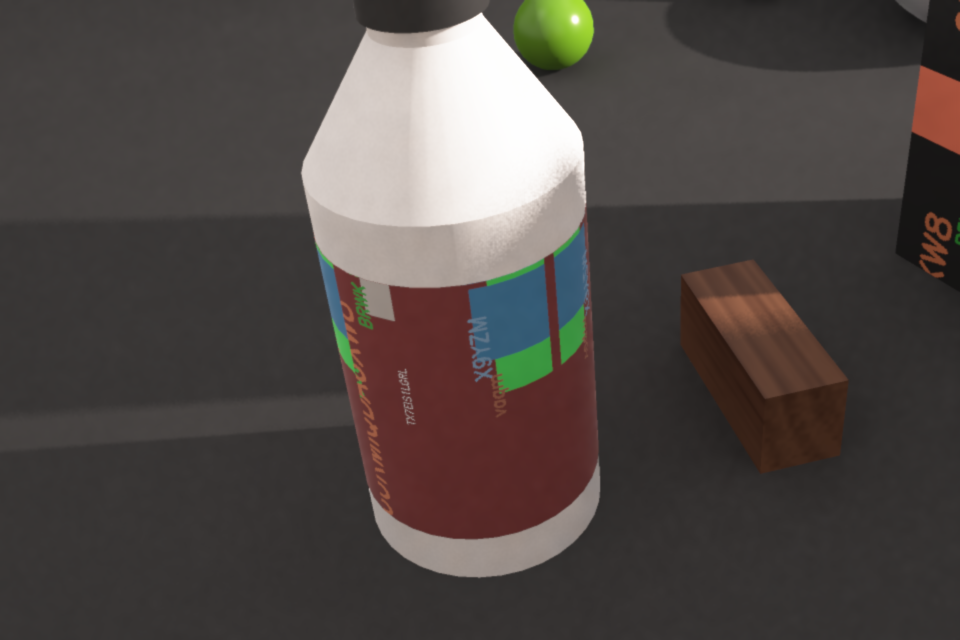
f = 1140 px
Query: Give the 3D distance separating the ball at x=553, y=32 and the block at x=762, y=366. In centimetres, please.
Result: 27.3 centimeters
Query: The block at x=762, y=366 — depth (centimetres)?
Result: 32.9 centimeters
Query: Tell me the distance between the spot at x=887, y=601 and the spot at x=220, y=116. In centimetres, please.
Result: 40.4 centimeters
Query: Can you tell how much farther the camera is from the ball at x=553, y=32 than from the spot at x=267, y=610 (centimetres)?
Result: 24.0 centimeters
